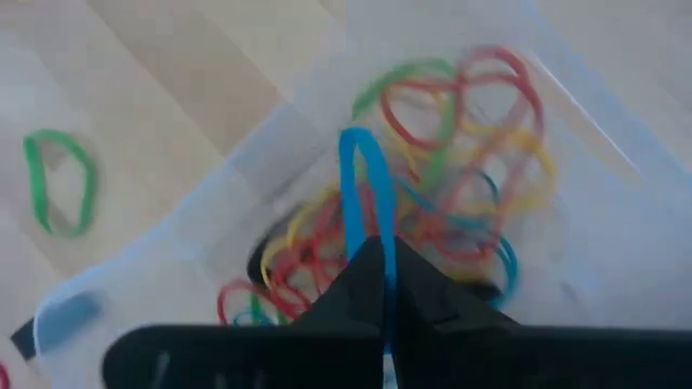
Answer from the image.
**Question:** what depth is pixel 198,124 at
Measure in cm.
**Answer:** 19.5cm

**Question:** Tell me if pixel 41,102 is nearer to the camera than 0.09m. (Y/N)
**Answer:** N

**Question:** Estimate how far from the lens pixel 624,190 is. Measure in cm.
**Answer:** 15.4cm

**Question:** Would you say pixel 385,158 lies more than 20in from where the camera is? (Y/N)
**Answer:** N

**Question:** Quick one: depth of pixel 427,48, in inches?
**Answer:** 6.5in

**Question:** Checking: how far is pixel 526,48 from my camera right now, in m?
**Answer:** 0.156m

